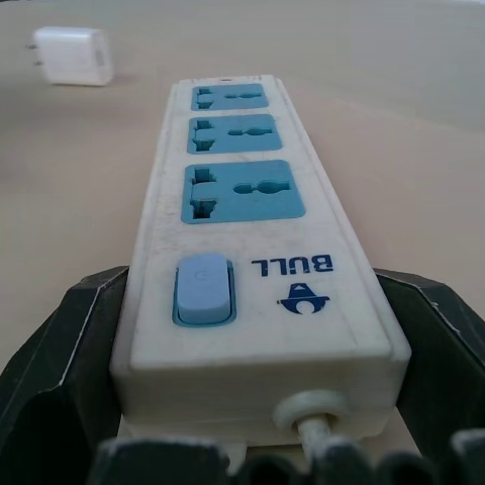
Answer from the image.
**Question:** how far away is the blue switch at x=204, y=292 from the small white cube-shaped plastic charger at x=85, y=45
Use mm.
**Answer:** Around 240 mm.

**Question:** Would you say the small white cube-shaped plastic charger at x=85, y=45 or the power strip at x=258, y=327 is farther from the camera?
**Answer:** The small white cube-shaped plastic charger.

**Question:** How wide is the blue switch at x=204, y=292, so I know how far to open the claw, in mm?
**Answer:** Around 11 mm.

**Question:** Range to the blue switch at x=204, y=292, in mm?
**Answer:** Around 77 mm.

